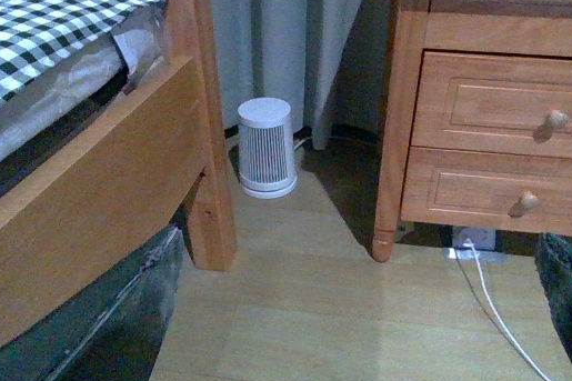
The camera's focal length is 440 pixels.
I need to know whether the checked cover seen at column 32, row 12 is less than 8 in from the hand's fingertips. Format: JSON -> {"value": false}
